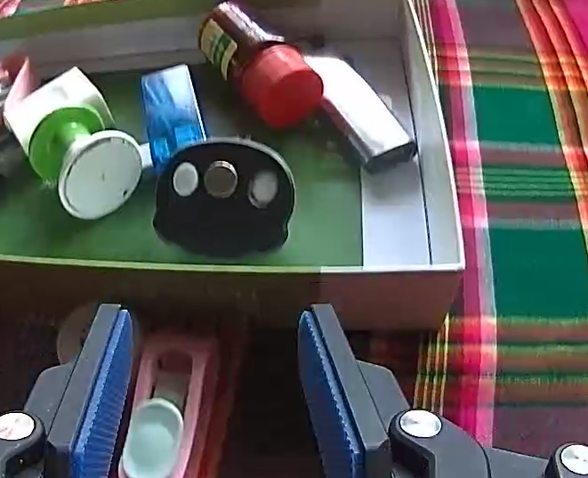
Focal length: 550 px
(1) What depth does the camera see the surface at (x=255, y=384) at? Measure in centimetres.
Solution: 15.9cm.
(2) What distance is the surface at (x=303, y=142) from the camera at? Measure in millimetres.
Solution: 210mm.
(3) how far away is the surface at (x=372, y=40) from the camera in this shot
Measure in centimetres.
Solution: 24.2cm.
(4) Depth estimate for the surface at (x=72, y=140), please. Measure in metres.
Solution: 0.186m.
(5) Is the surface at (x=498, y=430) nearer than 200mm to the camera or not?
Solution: Yes.
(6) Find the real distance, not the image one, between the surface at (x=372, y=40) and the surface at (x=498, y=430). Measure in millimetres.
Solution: 177mm.
